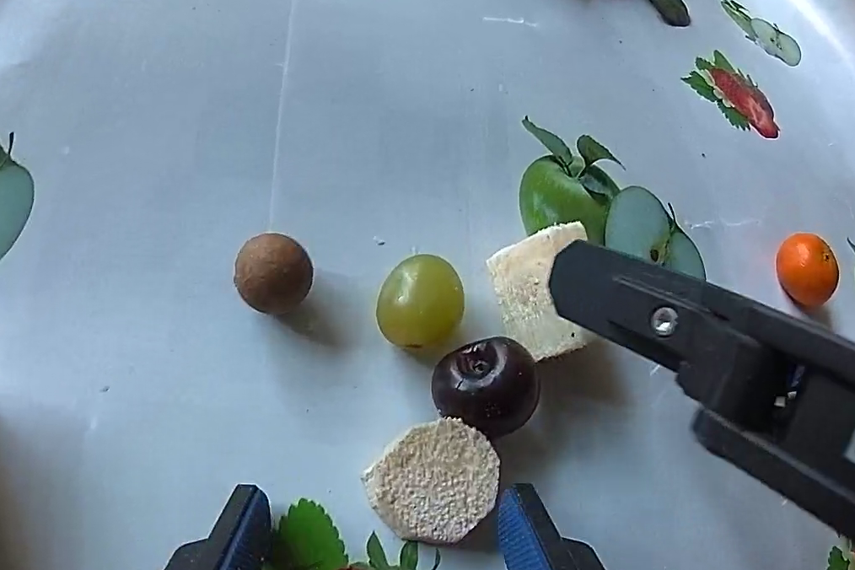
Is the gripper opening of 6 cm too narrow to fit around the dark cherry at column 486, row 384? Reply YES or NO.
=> NO.
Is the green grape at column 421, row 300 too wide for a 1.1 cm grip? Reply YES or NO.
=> YES.
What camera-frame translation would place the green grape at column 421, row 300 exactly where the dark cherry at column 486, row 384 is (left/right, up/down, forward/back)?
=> Right: 1.6 cm / down: 2.1 cm / back: 0.8 cm.
